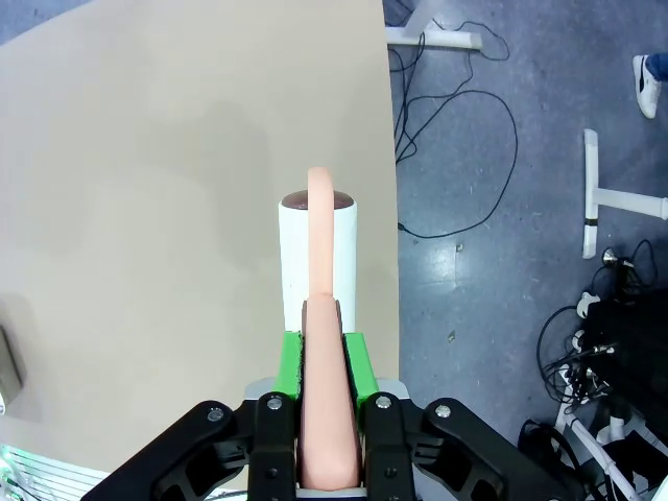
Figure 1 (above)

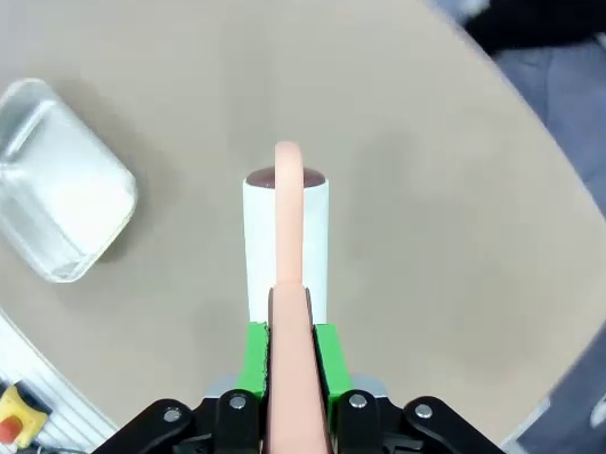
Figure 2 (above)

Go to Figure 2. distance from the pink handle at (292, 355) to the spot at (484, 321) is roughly 37.1 centimeters
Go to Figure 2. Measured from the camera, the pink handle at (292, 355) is 13.2 centimeters away.
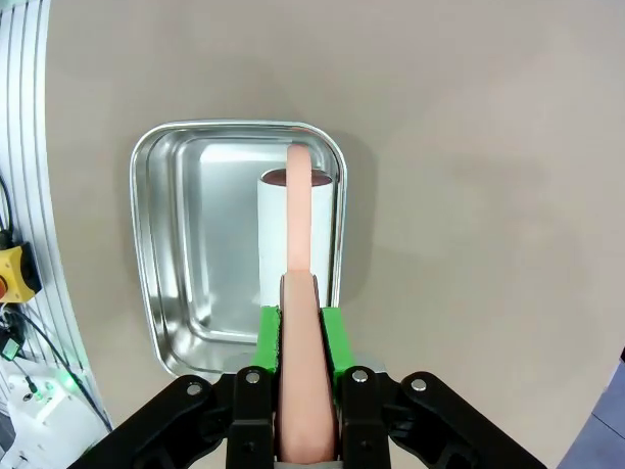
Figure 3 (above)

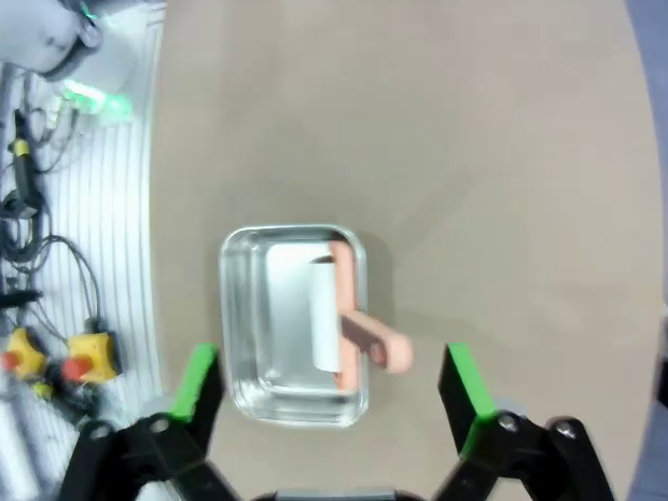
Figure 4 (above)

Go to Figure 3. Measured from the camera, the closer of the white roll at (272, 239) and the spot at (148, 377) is the white roll at (272, 239).
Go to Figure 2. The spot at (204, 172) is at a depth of 39.6 centimeters.
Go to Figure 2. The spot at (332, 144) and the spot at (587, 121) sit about 145.4 centimeters from each other.
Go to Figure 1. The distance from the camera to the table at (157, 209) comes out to 34.3 centimeters.
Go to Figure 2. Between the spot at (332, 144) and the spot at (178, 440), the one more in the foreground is the spot at (178, 440).
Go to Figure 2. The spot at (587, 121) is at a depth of 131.8 centimeters.
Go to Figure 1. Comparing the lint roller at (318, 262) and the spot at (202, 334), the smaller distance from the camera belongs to the lint roller at (318, 262).
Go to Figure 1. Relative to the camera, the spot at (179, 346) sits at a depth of 37.3 centimeters.
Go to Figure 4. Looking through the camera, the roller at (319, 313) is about 34.8 centimeters away.
